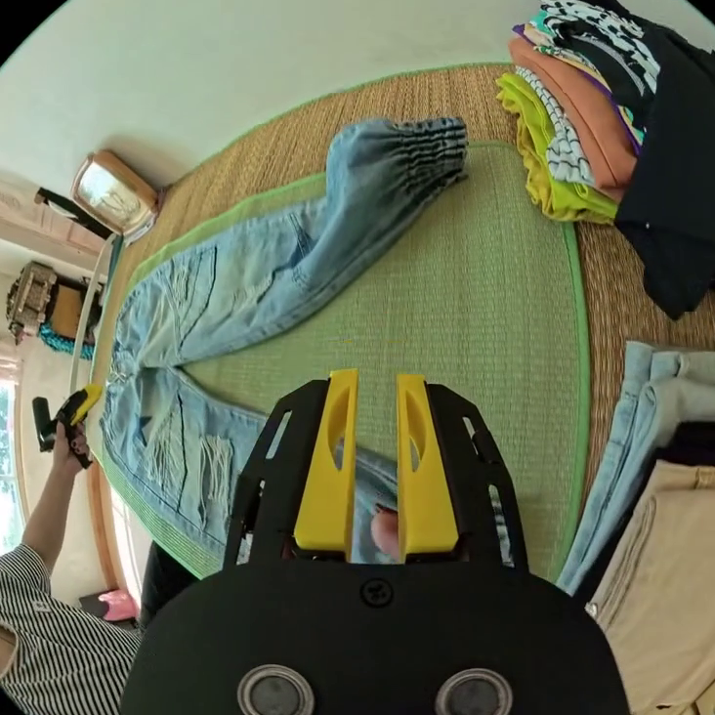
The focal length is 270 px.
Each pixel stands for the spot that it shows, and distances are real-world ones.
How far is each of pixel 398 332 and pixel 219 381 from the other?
303mm

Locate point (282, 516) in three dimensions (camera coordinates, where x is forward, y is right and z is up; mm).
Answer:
(60, -19, -39)

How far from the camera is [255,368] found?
0.38 metres

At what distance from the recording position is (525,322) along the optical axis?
240 millimetres

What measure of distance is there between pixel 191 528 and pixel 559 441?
58.3 cm

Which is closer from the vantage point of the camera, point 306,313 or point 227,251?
point 306,313

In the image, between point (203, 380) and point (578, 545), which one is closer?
point (578, 545)

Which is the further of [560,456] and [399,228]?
[399,228]

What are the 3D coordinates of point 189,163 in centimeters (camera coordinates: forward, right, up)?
(68.2, -55.3, 64.2)

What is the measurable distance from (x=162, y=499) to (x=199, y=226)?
625 mm

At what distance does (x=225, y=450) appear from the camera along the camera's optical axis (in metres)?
0.38

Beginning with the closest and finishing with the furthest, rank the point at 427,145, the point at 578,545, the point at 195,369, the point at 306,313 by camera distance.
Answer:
the point at 578,545 → the point at 427,145 → the point at 306,313 → the point at 195,369

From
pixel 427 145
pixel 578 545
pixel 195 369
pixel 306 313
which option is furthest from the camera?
pixel 195 369

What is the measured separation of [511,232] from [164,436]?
68.1 centimetres

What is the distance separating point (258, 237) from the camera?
444 mm

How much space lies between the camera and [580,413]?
0.20 m

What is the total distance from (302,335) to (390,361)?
127mm

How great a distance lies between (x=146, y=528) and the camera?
484 millimetres

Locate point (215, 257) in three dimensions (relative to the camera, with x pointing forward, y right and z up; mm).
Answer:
(495, -284, 203)

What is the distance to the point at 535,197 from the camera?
0.23 m

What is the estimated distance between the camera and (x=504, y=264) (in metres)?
0.26

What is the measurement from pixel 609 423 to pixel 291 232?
0.48 meters

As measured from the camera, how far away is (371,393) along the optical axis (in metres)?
0.30
